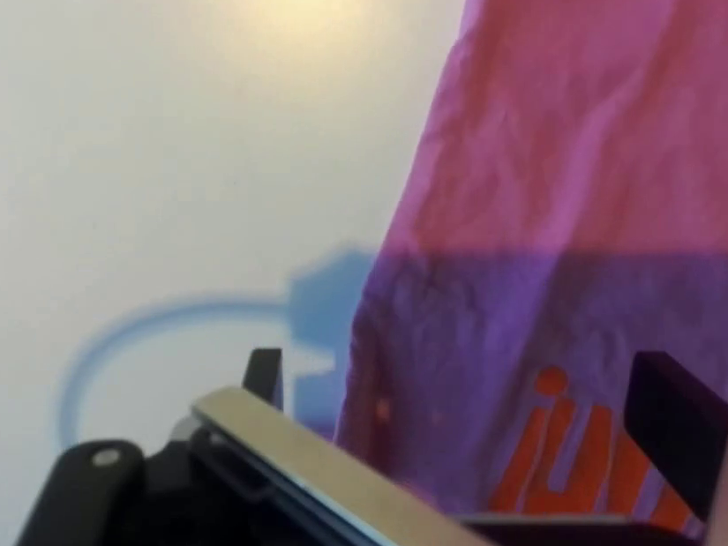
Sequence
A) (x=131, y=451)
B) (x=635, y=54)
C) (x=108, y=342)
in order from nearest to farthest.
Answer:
1. (x=131, y=451)
2. (x=635, y=54)
3. (x=108, y=342)

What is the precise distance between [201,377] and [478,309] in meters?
0.112

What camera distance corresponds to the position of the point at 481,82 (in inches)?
8.72

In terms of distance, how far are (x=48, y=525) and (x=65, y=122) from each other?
0.187m

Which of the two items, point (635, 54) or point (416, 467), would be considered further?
point (416, 467)

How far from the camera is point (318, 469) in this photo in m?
0.093

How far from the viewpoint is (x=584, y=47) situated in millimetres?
218

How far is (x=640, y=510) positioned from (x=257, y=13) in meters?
0.234

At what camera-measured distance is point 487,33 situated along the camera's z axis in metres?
0.218

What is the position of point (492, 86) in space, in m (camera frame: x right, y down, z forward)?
(0.043, -0.063, 0.222)

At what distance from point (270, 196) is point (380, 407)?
0.092 metres

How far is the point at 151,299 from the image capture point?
0.249 meters

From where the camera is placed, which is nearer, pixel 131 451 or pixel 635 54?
pixel 131 451

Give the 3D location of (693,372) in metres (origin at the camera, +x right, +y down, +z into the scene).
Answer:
(0.119, 0.036, 0.240)

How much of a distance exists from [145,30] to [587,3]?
0.149 meters

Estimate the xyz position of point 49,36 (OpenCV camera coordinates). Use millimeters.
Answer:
(-112, -84, 227)

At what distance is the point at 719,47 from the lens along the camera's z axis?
0.706 feet

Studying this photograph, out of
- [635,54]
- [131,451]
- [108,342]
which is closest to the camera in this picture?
[131,451]

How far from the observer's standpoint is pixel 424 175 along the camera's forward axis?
0.230 meters

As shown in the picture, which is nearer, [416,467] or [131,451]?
[131,451]

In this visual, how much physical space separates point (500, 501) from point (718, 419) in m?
0.142

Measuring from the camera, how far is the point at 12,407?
0.266 meters

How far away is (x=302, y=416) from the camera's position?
0.842 feet
